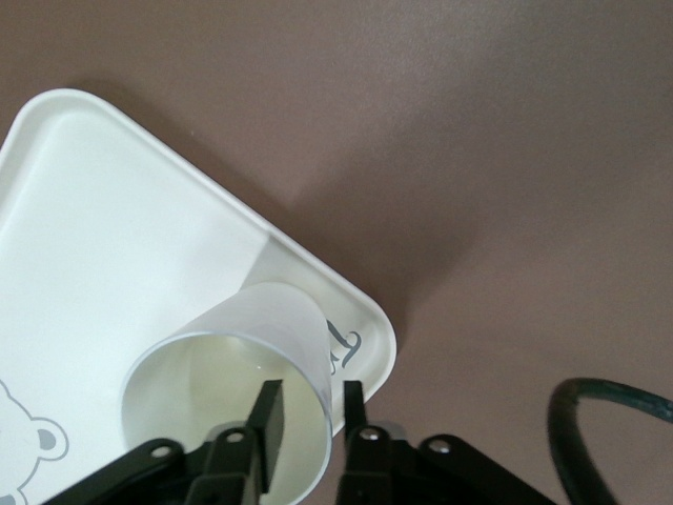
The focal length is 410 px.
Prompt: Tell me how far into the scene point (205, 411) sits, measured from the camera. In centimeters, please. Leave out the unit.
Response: 18.2

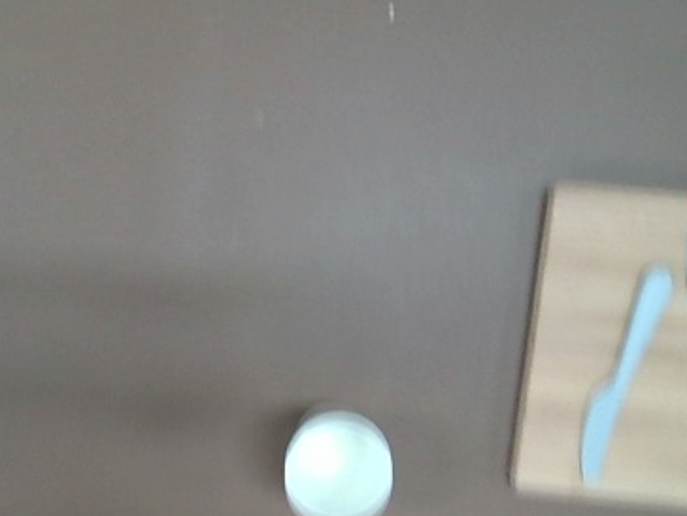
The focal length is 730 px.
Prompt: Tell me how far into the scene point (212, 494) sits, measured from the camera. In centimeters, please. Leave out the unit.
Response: 57.6

